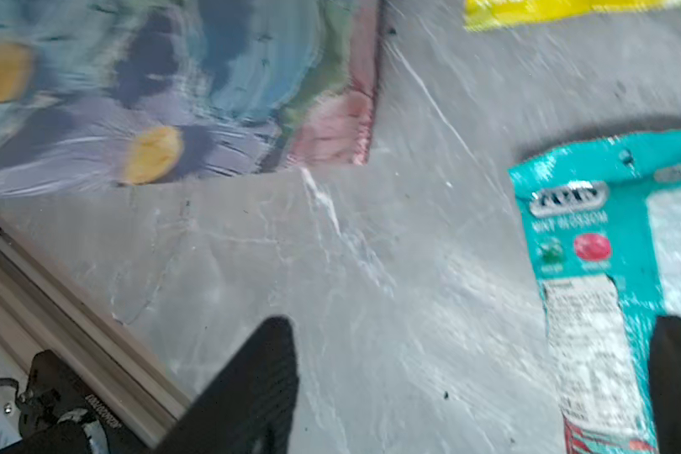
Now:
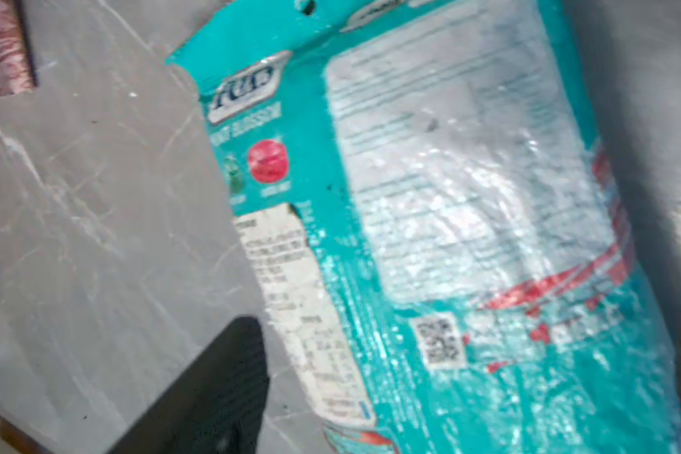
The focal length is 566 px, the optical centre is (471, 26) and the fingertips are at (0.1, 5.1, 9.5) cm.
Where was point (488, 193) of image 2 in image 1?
out of view
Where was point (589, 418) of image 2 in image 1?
out of view
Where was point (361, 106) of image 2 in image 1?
[673, 225]
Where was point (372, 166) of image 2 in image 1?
[677, 262]
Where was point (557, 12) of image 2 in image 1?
out of view
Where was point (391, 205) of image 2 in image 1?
out of view
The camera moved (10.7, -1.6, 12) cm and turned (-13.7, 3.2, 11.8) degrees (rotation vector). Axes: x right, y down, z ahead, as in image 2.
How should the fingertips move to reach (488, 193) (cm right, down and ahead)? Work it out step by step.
In image 1: out of view, so can't triangulate
Depth: about 12.3 cm
Right of the camera: about 0.4 cm
Down from the camera: about 3.4 cm
From the fingertips = (right, down, depth) - fingertips = (0.4, 3.4, 12.3) - (0.1, 5.1, 9.5) = (0.3, -1.7, 2.8) cm
Is that point where the fingertips would close? no
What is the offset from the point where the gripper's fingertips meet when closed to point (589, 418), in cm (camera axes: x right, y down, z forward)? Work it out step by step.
In image 1: out of view, so can't triangulate
Depth: about 12.0 cm
Right of the camera: about 2.5 cm
Down from the camera: about 7.8 cm
From the fingertips = (right, down, depth) - fingertips = (2.5, 7.8, 12.0) - (0.1, 5.1, 9.5) = (2.4, 2.7, 2.5) cm
Is that point where the fingertips would close? no
